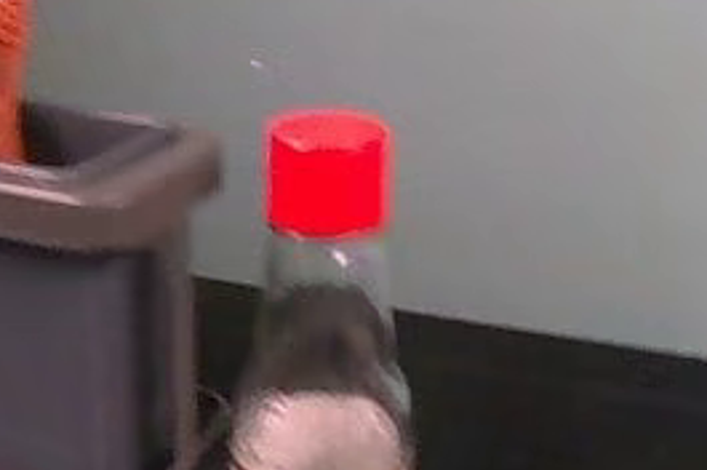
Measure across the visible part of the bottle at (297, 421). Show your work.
Actual size ≈ 4.3 cm
Edge pixels: (236, 421), (409, 421)
Size in the image = 409 - 236 = 173 px
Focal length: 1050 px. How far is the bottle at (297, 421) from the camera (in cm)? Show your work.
Depth = focal length × actual size / size in the image = 1050 × 4.3 / 173 = 26.1 cm
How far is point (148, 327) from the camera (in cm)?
25.9
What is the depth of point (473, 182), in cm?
82.0
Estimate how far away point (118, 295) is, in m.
0.24
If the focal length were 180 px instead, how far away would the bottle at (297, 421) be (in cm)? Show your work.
Depth = focal length × actual size / size in the image = 180 × 4.3 / 173 = 4.5 cm
